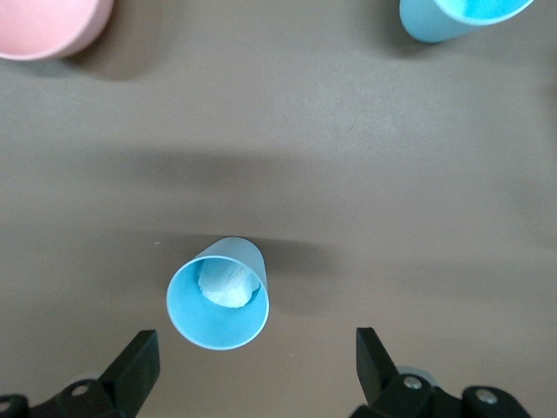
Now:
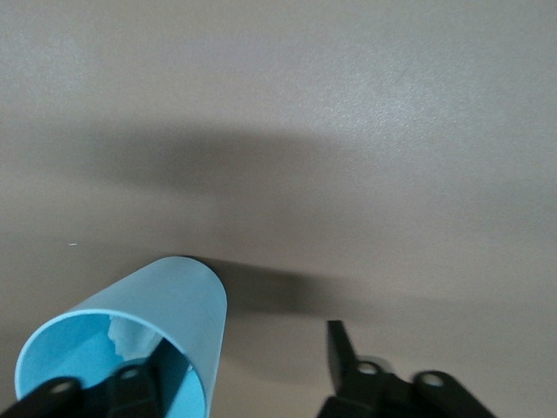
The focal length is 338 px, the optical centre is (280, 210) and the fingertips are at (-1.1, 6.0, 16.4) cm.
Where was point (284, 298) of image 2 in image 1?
[301, 260]
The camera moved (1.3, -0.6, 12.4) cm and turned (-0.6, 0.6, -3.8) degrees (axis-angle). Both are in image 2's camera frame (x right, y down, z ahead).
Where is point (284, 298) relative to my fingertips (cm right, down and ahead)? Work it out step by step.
Match in image 1: (301, 260)
Lens distortion: small
With the camera's turn undone = (301, 260) rotated by (0.6, -0.6, 3.8) degrees = (294, 258)
Parallax in y = 258 − 298 = -40 px
Pixels from centre = 258 − 210 = 48 px
Depth = (focal length × move down − pixels from centre × move ahead) / parallax = (338 × (-0.6) − 48 × 12.4) / (-40) = (-202.8 − 595.2) / (-40) = -798 / (-40) = 19.9 cm
Right of the camera = (x − centre x) × depth / focal length = (284 − 280) × 19.9 / 338 = 0.2 cm
Down from the camera = (y − centre y) × depth / focal length = (298 − 210) × 19.9 / 338 = 5.2 cm
From the fingertips = (right, down, depth) − fingertips = (0.2, 5.2, 19.9) − (-1.1, 6.0, 16.4) = (1.3, -0.8, 3.5) cm
Between the fingers? no
